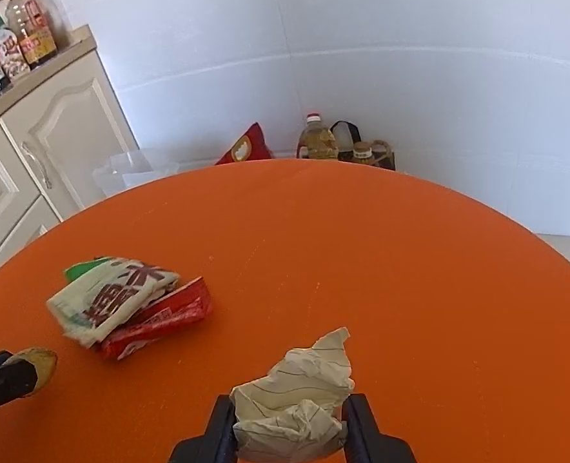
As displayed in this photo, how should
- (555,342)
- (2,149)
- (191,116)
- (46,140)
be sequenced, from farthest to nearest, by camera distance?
(191,116) → (46,140) → (2,149) → (555,342)

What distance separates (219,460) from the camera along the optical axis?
0.266ft

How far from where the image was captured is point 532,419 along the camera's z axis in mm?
118

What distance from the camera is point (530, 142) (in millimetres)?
857

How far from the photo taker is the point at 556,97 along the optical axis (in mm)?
758

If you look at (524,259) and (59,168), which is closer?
(524,259)

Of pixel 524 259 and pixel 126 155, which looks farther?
pixel 126 155

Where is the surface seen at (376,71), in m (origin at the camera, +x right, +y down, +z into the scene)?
(0.203, -0.372, 0.848)

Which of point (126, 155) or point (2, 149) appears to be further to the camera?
point (126, 155)

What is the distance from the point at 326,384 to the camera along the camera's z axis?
0.369 ft

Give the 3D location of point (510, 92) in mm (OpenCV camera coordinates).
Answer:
(518, -351, 792)

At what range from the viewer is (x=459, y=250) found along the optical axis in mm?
189

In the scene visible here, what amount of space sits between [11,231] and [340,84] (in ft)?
2.571

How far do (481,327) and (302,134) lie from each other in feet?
2.768

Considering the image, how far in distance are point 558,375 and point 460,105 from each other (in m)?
0.863

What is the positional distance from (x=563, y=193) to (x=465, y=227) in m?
0.996

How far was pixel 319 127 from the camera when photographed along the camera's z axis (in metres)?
0.942

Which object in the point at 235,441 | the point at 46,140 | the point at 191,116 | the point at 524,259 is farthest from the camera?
the point at 191,116

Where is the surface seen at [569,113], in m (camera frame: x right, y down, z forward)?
(0.688, -0.330, 0.771)

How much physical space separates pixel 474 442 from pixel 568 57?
94.9cm

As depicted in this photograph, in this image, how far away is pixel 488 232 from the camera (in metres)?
0.195

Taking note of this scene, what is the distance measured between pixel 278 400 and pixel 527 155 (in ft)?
3.376

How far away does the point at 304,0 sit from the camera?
0.765 m
